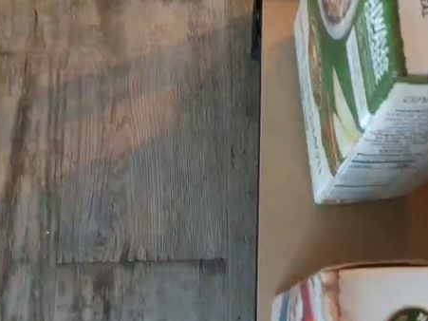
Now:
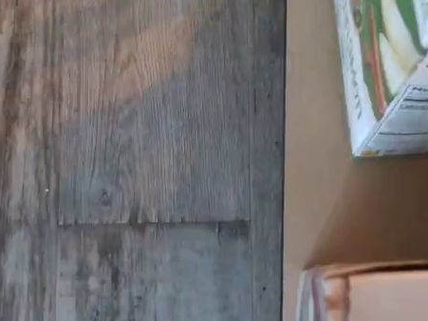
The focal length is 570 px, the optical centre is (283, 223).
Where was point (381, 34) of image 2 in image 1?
[334, 114]
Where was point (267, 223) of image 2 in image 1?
[242, 261]
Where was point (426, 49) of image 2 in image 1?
[363, 129]
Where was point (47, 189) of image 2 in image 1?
[48, 231]
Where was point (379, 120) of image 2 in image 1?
[334, 175]
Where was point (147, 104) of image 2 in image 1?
[139, 159]
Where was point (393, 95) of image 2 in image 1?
[343, 158]
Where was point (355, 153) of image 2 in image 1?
[317, 201]
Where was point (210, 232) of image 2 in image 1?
[192, 269]
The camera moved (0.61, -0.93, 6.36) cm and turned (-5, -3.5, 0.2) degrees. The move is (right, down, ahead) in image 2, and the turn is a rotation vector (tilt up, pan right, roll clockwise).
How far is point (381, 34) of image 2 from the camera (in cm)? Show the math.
In image 1: (334, 114)
Lens distortion: small
With the camera's turn undone = (334, 114) rotated by (5, 3.5, -0.2) degrees = (370, 60)
Parallax in y = 60 - 34 = 26 px
Pixels from centre = 60 - 223 = -163 px
Depth = (focal length * move down - pixels from centre * move ahead) / parallax = (570 * (-0.93) - (-163) * 6.36) / 26 = (-530.1 - (-1036.68)) / 26 = 506.58 / 26 = 19.5 cm
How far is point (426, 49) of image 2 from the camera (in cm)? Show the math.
In image 1: (363, 129)
Lens distortion: small
With the camera's turn undone = (363, 129) rotated by (5, 3.5, -0.2) degrees = (400, 75)
Parallax in x = 400 - 426 = -26 px
Pixels from centre = 400 - 283 = 117 px
Depth = (focal length * move right - pixels from centre * move ahead) / parallax = (570 * 0.61 - 117 * 6.36) / (-26) = (347.7 - 744.12) / (-26) = -396.42 / (-26) = 15.2 cm
